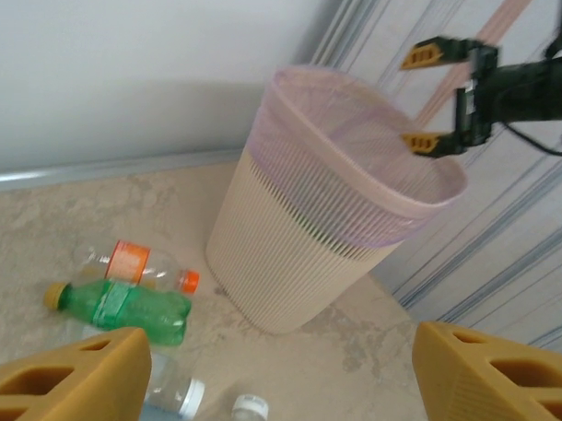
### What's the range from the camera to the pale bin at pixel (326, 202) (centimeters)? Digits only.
36.7

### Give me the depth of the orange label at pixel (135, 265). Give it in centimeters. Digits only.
43.7

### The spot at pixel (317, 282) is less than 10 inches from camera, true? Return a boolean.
false

